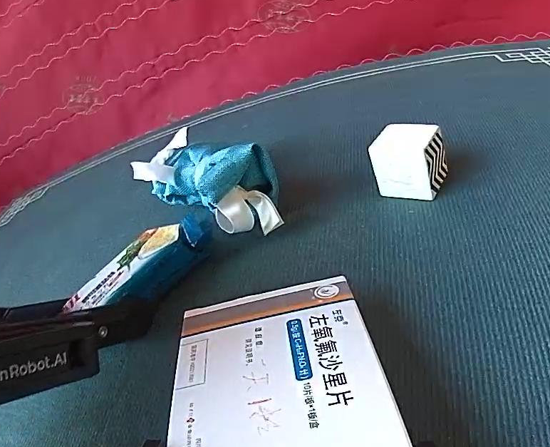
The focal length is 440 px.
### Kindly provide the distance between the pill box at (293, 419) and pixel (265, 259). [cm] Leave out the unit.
12.4

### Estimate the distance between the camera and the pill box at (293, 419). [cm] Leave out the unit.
10.3

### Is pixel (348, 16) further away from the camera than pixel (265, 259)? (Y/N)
Y.

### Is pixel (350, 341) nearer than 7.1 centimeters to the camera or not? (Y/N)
N.

